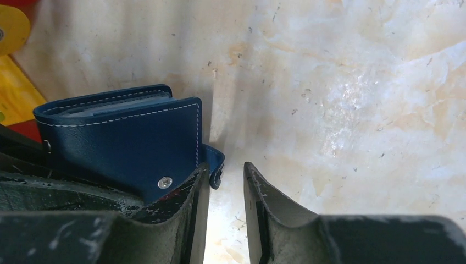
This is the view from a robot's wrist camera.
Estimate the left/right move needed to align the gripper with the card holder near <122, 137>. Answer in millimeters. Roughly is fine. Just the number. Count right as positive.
-50
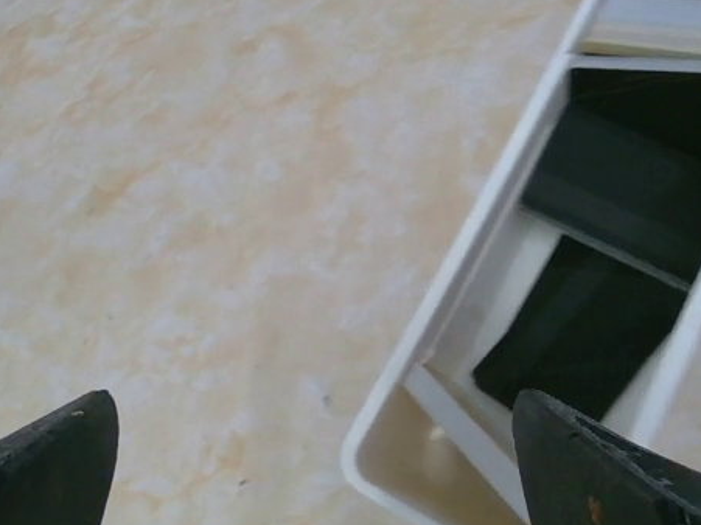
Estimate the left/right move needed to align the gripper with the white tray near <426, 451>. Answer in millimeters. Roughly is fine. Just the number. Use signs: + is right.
+40
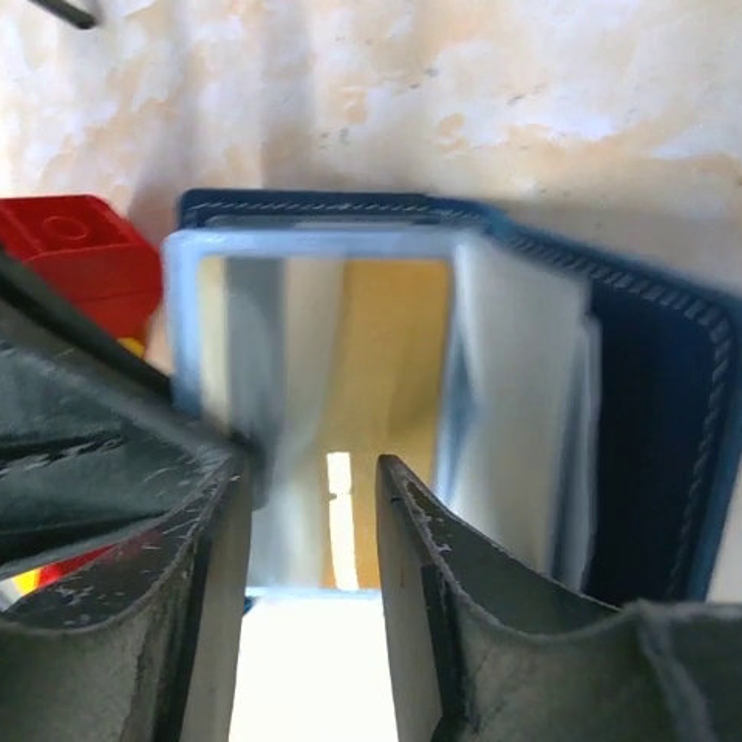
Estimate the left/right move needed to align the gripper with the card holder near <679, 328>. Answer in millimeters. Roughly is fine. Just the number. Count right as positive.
+70
